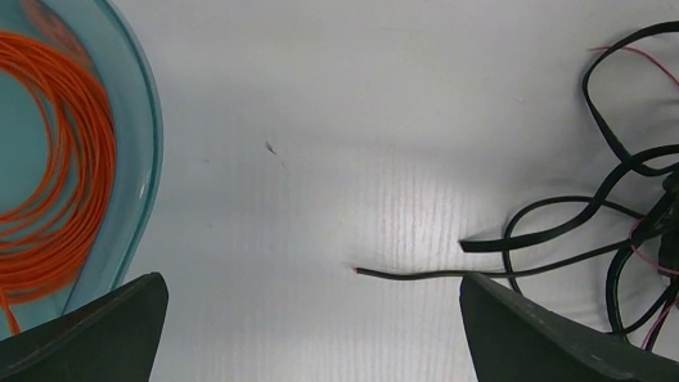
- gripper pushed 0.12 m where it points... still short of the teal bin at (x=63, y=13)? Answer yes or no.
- No
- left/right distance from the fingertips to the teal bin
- 0.087 m left
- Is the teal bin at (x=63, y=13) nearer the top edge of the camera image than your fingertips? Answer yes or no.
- Yes
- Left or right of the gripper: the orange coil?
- Left
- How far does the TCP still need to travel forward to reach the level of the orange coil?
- Approx. 0.068 m
